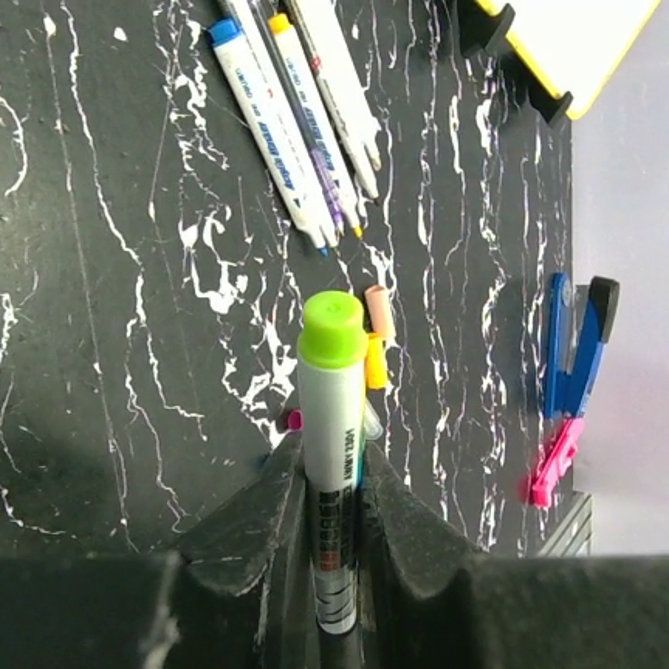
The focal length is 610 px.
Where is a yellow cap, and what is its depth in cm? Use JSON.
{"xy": [279, 22], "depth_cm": 26.4}
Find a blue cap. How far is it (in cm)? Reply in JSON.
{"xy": [223, 31], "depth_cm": 24.1}
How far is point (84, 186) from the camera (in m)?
0.206
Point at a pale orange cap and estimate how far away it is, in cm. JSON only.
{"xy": [378, 302], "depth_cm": 34.7}
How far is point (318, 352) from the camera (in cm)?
9.5
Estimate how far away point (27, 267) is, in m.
0.192
